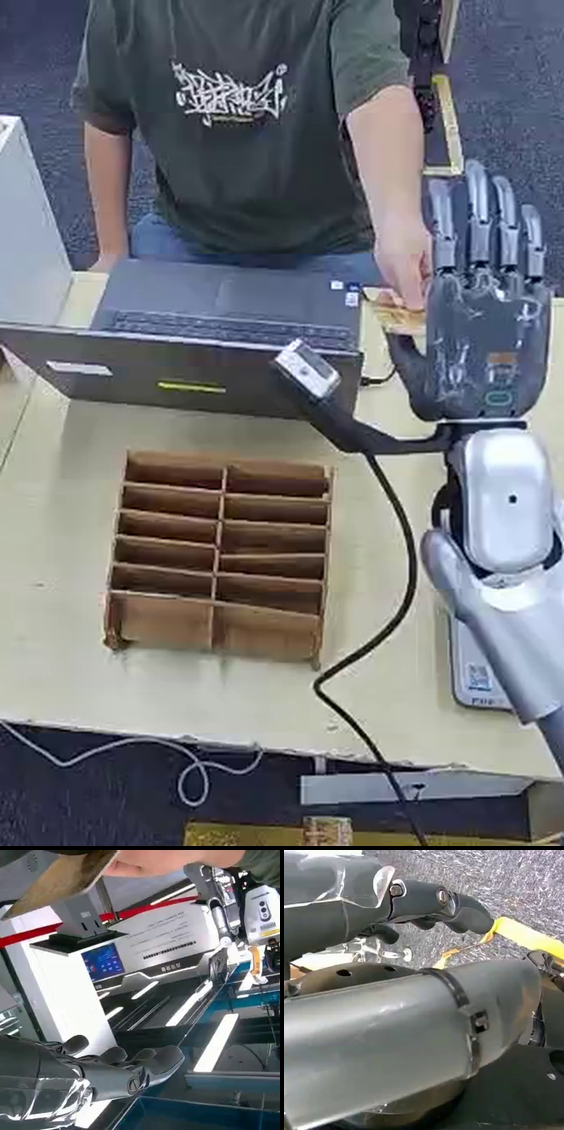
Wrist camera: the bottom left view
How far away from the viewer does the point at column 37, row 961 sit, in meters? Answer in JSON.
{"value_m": 3.234}
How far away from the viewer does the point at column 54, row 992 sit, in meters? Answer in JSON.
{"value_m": 3.344}
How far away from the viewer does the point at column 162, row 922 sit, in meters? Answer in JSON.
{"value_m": 7.021}
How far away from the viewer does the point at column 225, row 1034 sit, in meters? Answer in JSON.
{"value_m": 3.112}
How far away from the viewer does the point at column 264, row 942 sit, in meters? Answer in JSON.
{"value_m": 1.848}
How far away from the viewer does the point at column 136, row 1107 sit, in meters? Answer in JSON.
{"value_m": 2.319}
